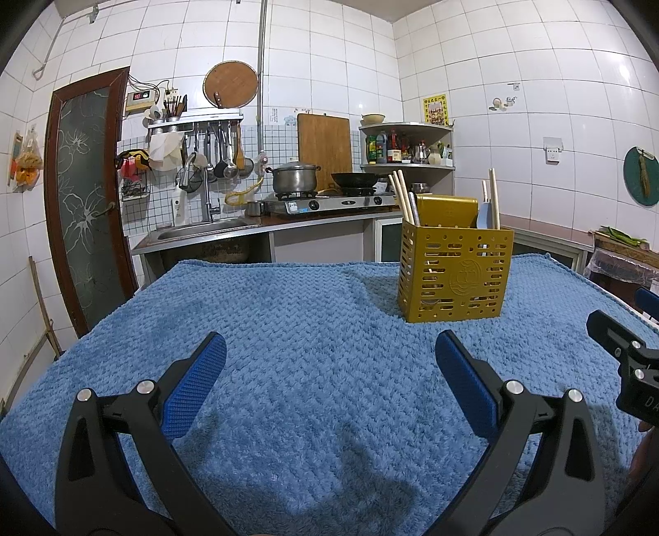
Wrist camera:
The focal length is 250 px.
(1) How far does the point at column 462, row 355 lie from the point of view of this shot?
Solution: 0.083 m.
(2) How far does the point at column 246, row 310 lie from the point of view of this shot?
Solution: 0.362 m.
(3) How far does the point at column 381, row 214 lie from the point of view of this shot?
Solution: 1.382 m.
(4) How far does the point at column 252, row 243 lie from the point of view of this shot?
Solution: 1.169 m.
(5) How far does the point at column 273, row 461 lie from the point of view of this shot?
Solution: 0.140 m.
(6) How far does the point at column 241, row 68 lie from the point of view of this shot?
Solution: 1.235 m.
